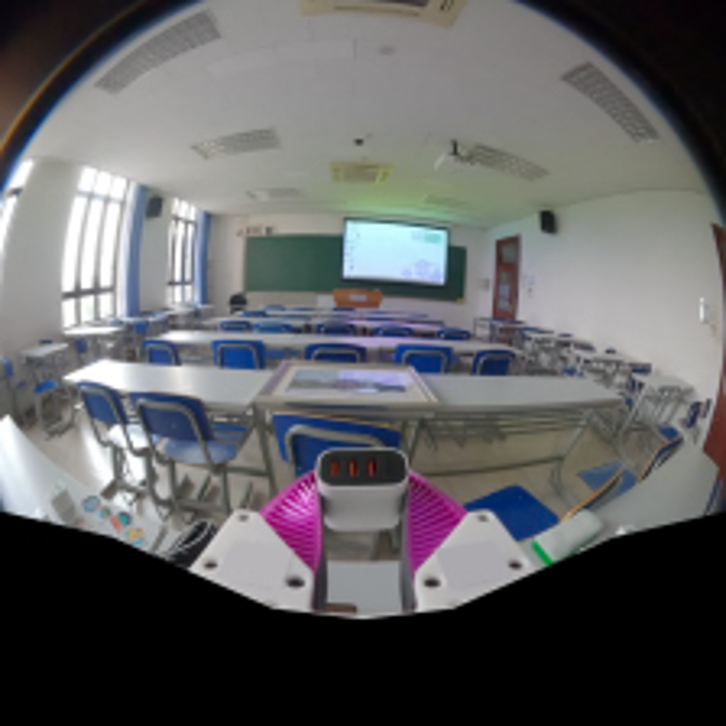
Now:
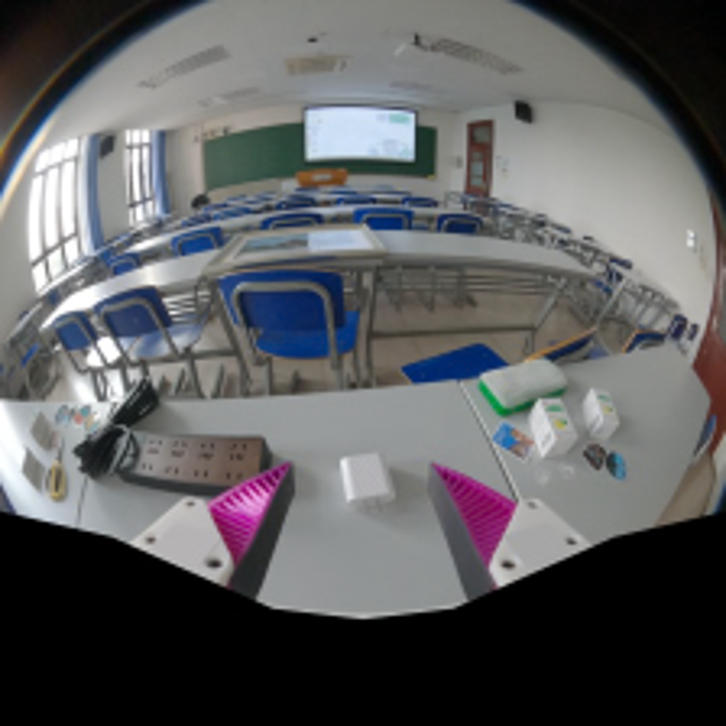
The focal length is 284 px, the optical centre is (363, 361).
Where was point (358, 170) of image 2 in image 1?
[392, 292]
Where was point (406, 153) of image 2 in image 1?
[438, 276]
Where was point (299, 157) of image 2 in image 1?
[337, 272]
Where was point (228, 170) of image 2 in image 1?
[267, 273]
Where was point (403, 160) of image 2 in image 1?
[434, 283]
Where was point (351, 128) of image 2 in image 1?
[387, 247]
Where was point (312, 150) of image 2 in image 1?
[350, 267]
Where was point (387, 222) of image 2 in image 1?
[427, 359]
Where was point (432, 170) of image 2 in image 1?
[461, 293]
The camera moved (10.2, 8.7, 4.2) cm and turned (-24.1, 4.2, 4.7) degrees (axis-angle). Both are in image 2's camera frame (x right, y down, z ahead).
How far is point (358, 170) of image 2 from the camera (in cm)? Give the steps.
Same point in image 1: (392, 292)
Lens distortion: too large to triangulate
Depth by eye ≈ 542.6 cm
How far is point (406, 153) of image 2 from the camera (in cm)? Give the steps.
Same point in image 1: (438, 276)
Lens distortion: too large to triangulate
Depth by eye ≈ 530.3 cm
